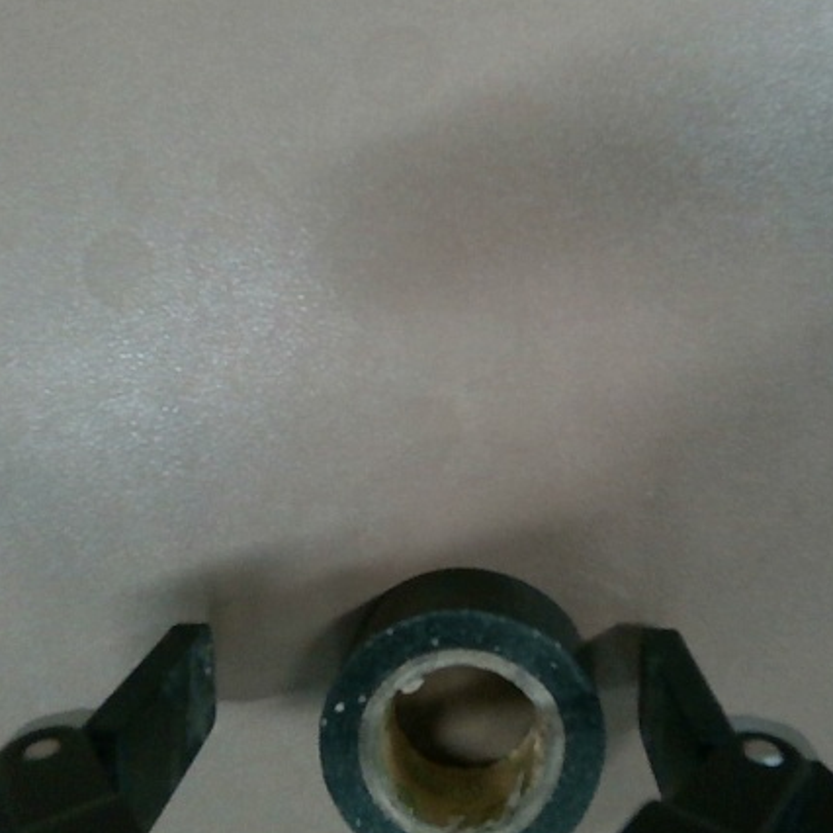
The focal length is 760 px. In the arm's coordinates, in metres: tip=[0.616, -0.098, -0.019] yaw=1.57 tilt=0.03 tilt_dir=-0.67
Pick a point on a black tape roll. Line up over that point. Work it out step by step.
Black tape roll: at (468, 618)
Where the gripper would land: (425, 680)
Offset right in the picture ≈ 0.010 m
Offset up in the picture ≈ 0.027 m
Picture right, in the arm's axes = (cos(yaw), sin(yaw)) = (cos(1.57), sin(1.57)) = (0.001, 1.000)
Picture up, in the arm's axes = (-sin(yaw), cos(yaw)) = (-1.000, 0.001)
Move = offset right · picture right + offset up · picture up = 0.010 · (0.001, 1.000) + 0.027 · (-1.000, 0.001) = (-0.027, 0.010) m
Goal = tip + move = (0.616, -0.098) + (-0.027, 0.010) = (0.589, -0.088) m
Distance to move = √((-0.027)² + 0.010²) = 0.029 m
Already lined up (within 0.02 m)? 0.029 ≥ 0.02, so no
